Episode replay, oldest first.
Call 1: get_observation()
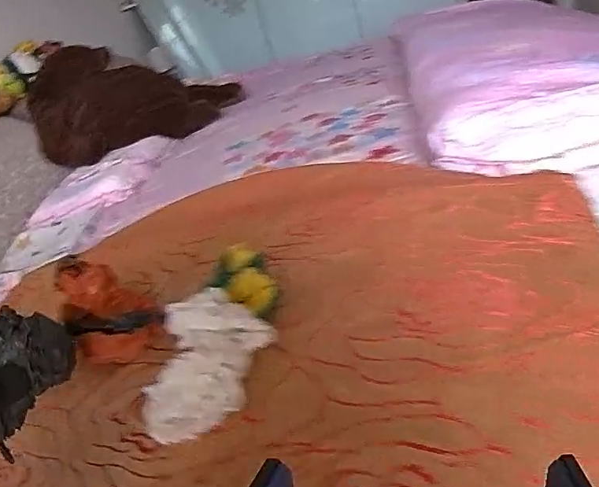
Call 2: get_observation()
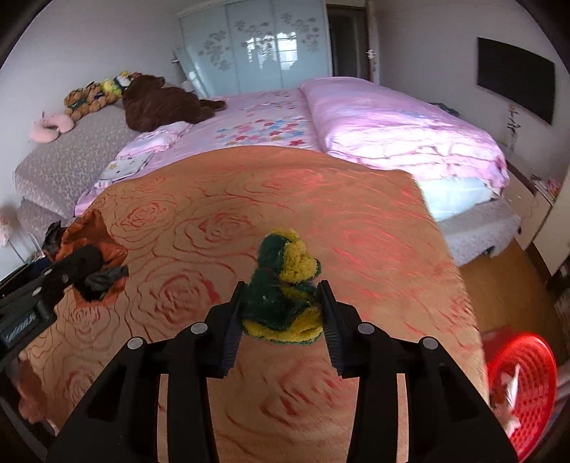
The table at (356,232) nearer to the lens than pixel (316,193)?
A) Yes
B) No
A) Yes
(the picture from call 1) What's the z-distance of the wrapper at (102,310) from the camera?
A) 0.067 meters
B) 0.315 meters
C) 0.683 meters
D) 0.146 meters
B) 0.315 meters
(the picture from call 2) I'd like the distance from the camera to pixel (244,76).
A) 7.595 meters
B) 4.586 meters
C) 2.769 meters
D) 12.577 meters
C) 2.769 meters
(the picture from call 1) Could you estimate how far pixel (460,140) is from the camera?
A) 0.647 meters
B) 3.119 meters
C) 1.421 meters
A) 0.647 meters
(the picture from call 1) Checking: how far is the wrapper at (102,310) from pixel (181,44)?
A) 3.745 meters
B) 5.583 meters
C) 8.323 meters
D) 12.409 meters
A) 3.745 meters
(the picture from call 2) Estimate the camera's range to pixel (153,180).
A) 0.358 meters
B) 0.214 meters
A) 0.358 meters
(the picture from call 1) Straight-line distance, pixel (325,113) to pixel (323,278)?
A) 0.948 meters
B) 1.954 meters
A) 0.948 meters
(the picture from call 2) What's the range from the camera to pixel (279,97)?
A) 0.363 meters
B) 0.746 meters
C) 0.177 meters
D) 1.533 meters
D) 1.533 meters
